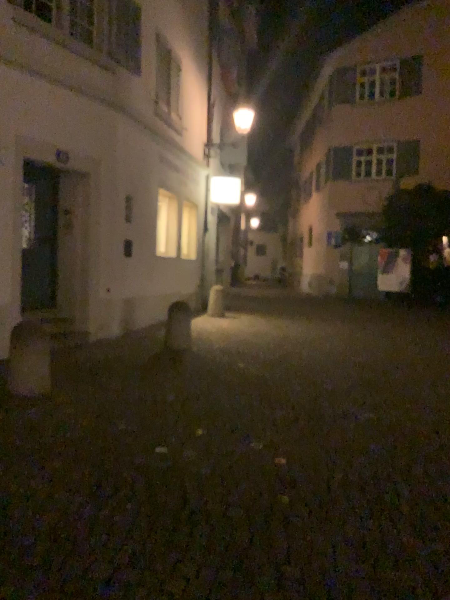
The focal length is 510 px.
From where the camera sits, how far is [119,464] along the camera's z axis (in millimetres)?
3416

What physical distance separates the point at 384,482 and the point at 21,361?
3319 mm

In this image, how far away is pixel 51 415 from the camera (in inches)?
166

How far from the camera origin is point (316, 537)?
2699mm

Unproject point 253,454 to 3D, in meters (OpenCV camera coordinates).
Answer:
(0.21, 1.18, 3.71)

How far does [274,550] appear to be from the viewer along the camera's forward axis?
100 inches

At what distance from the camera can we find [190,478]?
10.8ft

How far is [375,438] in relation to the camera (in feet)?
13.8

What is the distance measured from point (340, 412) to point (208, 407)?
1.25m

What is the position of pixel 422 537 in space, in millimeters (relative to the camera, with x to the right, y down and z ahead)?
(1076, 1324, 2768)

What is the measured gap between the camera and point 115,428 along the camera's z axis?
13.2 feet

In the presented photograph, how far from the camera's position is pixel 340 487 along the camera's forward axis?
3.28 metres

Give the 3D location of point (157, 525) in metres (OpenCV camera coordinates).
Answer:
(-0.36, 1.24, 2.73)

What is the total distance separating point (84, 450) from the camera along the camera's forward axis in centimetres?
360
